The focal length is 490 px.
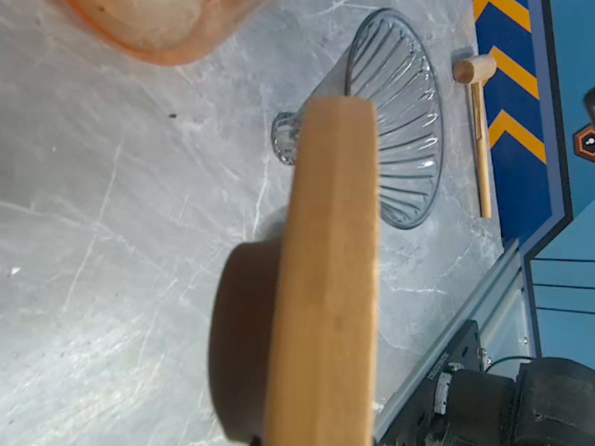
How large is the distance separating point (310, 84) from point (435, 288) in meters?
0.25

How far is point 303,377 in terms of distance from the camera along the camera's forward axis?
0.204ft

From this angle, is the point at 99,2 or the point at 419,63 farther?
the point at 419,63

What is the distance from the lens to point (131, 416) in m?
0.23

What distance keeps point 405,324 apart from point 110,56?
12.60 inches

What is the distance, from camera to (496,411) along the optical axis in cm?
42.5

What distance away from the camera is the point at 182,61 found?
0.24 metres

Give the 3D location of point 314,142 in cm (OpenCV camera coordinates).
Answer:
(0.3, -1.2, 7.5)

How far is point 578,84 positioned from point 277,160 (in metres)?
0.49

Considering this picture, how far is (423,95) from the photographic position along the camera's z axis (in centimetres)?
29.2

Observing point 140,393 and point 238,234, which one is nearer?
point 140,393

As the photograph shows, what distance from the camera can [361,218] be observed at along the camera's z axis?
0.07 m

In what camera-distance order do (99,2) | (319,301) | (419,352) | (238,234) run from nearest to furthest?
(319,301) → (99,2) → (238,234) → (419,352)

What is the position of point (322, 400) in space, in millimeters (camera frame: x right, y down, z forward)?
(3, 20, 62)

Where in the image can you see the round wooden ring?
(321, 322)

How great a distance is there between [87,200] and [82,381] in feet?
0.23

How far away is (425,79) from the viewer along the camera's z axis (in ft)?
0.95

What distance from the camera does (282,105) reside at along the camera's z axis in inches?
12.17
